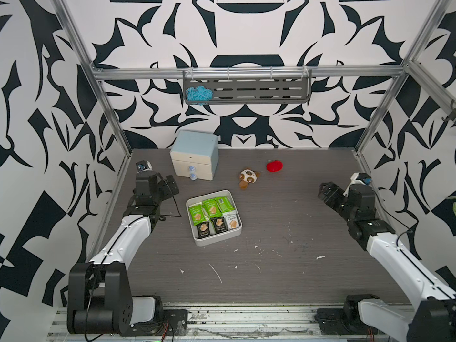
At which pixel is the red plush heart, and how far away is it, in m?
(273, 166), 1.141 m
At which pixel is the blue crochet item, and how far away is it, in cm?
(201, 95), 92.0 cm
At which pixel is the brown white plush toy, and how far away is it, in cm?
(248, 176), 108.0 cm
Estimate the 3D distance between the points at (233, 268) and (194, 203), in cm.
29.6
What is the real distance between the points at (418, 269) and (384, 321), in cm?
16.6
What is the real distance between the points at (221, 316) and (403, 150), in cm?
91.4
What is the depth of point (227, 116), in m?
1.121
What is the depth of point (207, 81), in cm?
98.6
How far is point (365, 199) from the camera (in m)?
0.624
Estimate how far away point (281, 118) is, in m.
1.133
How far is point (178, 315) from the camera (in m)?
0.765
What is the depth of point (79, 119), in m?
0.906
